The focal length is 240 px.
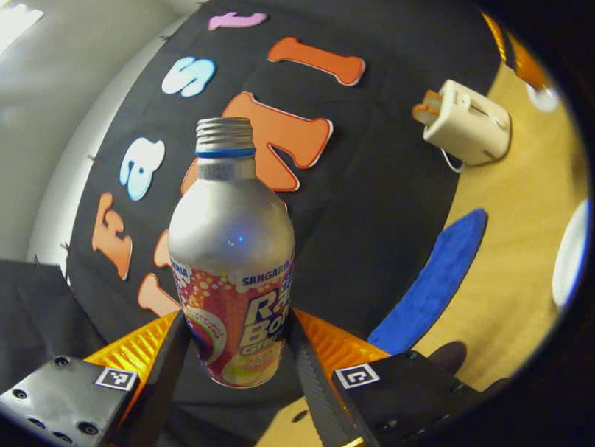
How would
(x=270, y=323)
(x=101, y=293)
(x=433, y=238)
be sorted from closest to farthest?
(x=270, y=323)
(x=433, y=238)
(x=101, y=293)

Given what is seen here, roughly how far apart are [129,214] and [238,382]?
2.456ft

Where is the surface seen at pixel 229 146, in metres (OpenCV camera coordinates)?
(-0.025, -0.034, 0.084)

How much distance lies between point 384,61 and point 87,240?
129.8cm

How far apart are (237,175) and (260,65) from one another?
0.76 meters

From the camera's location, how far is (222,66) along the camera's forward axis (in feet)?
2.05

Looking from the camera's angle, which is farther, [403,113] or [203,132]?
[403,113]

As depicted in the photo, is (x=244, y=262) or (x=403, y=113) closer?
(x=244, y=262)

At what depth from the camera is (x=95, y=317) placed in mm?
637

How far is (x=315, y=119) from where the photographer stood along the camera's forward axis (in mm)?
565

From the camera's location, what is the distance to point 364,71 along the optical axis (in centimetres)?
51.0

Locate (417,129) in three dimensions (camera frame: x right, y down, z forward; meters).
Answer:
(0.334, -0.259, 0.513)

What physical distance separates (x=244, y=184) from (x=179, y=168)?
0.62 meters

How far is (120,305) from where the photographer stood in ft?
2.00

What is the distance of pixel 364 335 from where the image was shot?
19.12 inches

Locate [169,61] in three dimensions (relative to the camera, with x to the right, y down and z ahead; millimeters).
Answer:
(-508, -831, 697)

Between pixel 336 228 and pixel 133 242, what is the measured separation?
618mm

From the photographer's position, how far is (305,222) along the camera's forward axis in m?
0.53

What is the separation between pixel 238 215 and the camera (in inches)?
3.40

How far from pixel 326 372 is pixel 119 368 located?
0.09 meters

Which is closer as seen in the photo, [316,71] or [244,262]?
[244,262]

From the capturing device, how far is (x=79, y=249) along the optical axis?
2.325 ft

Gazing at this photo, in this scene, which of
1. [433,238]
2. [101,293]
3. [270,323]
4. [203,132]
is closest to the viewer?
[203,132]
